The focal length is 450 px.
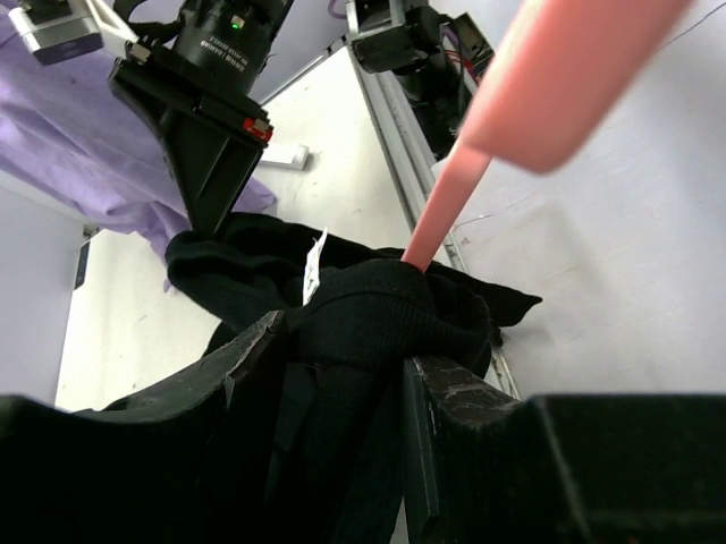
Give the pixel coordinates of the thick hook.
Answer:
(567,68)

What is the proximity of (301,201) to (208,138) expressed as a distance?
0.333 meters

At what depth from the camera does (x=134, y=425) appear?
4.5 cm

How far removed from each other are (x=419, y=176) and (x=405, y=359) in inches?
17.79

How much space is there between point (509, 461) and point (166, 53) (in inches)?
11.53

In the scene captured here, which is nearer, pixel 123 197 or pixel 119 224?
pixel 123 197

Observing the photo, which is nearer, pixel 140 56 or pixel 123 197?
pixel 140 56

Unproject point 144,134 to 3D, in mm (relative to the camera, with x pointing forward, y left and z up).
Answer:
(415, 197, 133)

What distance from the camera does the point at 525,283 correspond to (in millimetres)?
409

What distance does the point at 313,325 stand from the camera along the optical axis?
0.138 m

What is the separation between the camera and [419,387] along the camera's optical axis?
0.089 meters

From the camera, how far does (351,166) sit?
23.31 inches

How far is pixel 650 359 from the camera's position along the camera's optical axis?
0.336 meters

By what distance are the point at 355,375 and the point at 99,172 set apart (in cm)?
40.5

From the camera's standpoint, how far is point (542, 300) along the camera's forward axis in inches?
15.54

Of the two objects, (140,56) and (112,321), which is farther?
(112,321)

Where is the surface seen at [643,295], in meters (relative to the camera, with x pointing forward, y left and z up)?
(0.355, -0.233, -0.015)

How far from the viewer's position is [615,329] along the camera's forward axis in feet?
1.171
